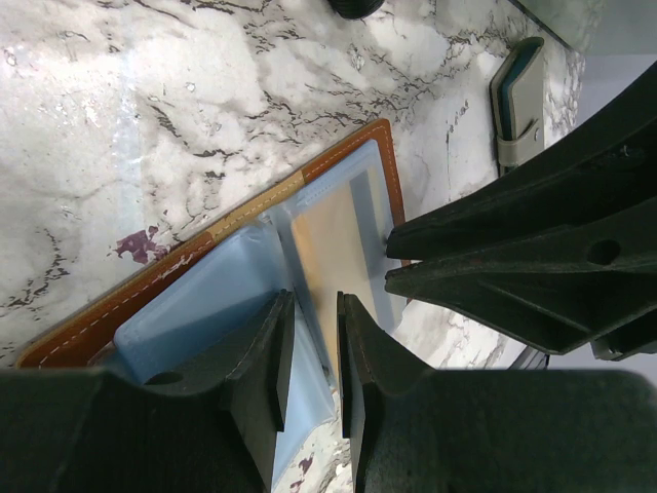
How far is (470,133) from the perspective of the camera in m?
0.270

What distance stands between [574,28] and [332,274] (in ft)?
1.085

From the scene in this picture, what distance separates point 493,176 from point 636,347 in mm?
194

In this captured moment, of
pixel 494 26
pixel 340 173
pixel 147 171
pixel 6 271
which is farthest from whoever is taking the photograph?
pixel 494 26

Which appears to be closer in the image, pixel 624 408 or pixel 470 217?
pixel 624 408

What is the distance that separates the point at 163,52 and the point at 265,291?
0.255ft

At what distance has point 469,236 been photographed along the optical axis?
17.7 centimetres

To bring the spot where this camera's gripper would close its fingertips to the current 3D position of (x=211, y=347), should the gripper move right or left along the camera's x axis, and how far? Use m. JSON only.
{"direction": "left", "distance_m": 0.021}

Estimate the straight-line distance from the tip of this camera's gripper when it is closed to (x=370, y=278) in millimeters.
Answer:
44

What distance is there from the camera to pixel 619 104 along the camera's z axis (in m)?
0.137

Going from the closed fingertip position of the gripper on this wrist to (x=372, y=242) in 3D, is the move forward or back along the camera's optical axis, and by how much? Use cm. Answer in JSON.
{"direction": "forward", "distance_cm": 3.5}

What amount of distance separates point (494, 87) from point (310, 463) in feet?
0.863

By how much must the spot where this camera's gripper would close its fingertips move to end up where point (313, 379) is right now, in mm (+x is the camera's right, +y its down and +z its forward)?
(-1, 33, 14)

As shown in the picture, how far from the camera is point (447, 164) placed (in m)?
0.250

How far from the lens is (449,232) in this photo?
6.99 inches

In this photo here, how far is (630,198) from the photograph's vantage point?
0.147 meters

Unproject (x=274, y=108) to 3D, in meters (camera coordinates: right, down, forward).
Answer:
(-0.020, -0.049, 0.138)

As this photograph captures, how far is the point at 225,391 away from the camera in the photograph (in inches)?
2.62

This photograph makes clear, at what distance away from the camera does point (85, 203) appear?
9.7 cm

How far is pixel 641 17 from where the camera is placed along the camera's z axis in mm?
283

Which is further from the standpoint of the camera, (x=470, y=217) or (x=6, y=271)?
(x=470, y=217)

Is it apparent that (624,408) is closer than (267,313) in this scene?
Yes

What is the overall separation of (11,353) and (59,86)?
0.202 feet

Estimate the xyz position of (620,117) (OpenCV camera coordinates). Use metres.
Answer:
(0.098, -0.045, 0.135)

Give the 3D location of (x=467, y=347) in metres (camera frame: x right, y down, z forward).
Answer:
(0.116, 0.083, 0.344)

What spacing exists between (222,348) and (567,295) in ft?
0.422

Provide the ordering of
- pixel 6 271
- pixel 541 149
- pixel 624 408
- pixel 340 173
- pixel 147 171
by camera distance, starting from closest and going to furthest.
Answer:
pixel 624 408 < pixel 6 271 < pixel 147 171 < pixel 340 173 < pixel 541 149
